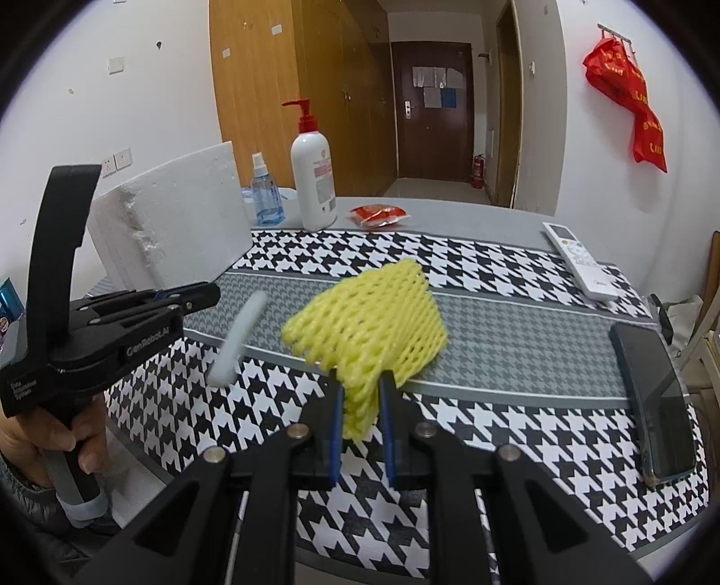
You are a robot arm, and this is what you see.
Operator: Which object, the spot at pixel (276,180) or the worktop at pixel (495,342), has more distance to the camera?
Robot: The spot at pixel (276,180)
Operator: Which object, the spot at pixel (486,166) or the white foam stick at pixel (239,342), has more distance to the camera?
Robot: The spot at pixel (486,166)
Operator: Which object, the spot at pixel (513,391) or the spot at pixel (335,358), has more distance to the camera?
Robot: The spot at pixel (513,391)
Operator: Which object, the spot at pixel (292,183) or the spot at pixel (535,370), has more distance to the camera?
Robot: The spot at pixel (292,183)
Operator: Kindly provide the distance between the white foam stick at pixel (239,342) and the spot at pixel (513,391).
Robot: 0.222 m
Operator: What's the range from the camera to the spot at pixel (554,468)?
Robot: 0.114 m
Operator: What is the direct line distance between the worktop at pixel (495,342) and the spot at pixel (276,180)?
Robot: 1.565 m
